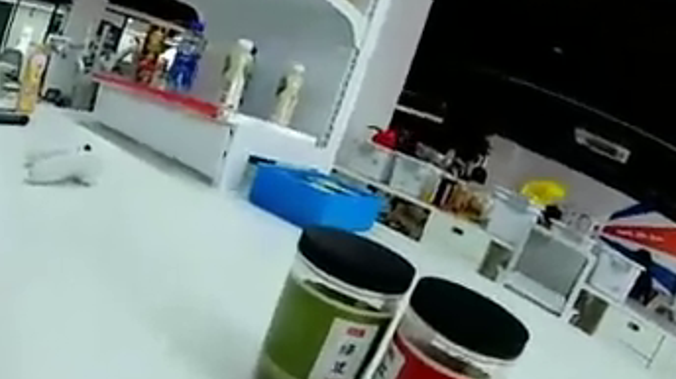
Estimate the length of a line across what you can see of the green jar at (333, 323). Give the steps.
Actual size ~ 7.5 cm
Edge pixels: (279, 296), (377, 346)
Size in the image = sqrt((377 - 279)**2 + (346 - 296)**2) = 110 px
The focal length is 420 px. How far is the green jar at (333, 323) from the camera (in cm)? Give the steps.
Depth = focal length * actual size / size in the image = 420 * 7.5 / 110 = 28.6 cm
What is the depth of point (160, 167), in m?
0.916
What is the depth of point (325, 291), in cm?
26.1
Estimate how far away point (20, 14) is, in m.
4.725
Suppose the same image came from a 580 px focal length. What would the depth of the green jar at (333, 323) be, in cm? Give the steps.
Depth = focal length * actual size / size in the image = 580 * 7.5 / 110 = 39.5 cm
